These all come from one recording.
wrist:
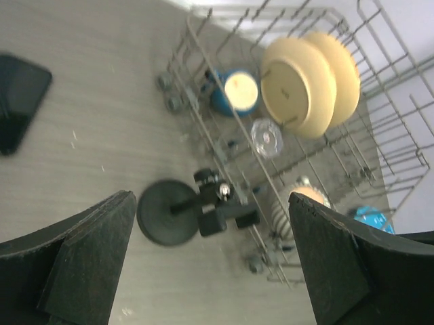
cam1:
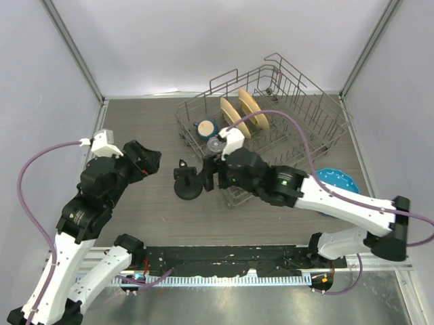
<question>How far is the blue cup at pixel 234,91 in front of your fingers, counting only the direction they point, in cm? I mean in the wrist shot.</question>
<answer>29.8 cm.</answer>
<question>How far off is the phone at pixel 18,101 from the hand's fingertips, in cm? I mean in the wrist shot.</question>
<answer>37.4 cm.</answer>
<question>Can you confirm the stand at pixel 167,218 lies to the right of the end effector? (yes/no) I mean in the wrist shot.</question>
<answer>No.</answer>
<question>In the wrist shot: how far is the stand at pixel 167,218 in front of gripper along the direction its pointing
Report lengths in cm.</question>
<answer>12.2 cm.</answer>
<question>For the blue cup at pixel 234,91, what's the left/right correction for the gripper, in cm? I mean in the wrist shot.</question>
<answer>3.4 cm to the right.</answer>
